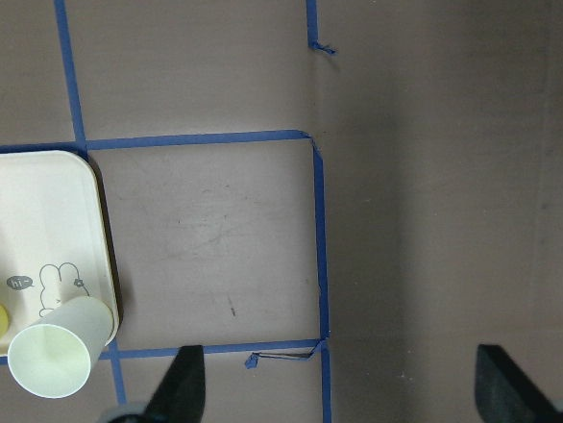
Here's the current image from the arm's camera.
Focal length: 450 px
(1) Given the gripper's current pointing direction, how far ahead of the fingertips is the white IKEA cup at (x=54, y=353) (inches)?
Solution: About 11.3 in, forward only.
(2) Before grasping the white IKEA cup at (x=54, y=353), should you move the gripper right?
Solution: No
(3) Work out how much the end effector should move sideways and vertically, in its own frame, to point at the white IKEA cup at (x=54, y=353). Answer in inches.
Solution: The gripper should go 11.1 in left and 5.6 in down.
